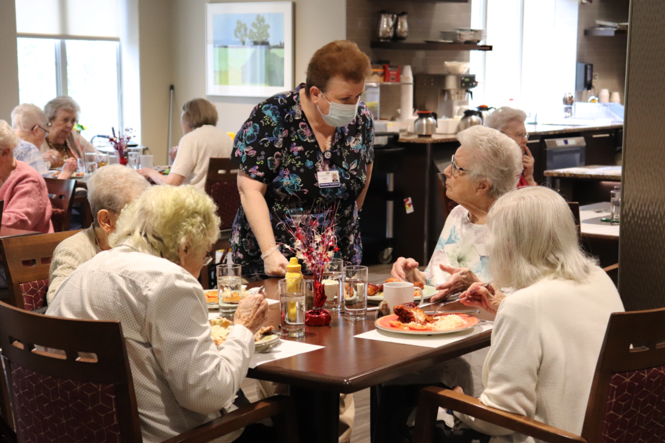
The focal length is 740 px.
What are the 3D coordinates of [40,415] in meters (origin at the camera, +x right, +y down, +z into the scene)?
(-0.64, 0.42, 1.60)

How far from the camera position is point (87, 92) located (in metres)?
8.41

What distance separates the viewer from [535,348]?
5.42 feet

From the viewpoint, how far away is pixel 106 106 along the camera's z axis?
8597 mm

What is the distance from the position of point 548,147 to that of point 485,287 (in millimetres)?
5502

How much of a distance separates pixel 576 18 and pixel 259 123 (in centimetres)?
823

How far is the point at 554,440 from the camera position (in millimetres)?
1631

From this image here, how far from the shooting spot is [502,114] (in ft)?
13.5

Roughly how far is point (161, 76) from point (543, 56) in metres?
5.25

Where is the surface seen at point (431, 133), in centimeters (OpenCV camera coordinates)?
(88, -79, 658)

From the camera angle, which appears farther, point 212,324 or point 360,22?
point 360,22

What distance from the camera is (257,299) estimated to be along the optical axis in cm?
189

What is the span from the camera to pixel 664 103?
7.24 feet

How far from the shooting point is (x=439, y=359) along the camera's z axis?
6.16 feet

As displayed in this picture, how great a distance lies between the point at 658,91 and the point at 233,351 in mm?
1485

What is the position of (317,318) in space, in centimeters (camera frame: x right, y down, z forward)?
(-4, 28, 210)

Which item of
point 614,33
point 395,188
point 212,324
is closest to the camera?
point 212,324

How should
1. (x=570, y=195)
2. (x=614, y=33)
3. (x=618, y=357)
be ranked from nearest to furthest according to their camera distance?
(x=618, y=357), (x=570, y=195), (x=614, y=33)

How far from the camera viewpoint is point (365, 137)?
120 inches

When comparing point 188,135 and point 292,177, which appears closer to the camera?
point 292,177

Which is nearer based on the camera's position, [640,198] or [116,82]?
[640,198]

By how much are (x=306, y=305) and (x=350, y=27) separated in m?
5.05

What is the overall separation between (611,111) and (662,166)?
796 centimetres
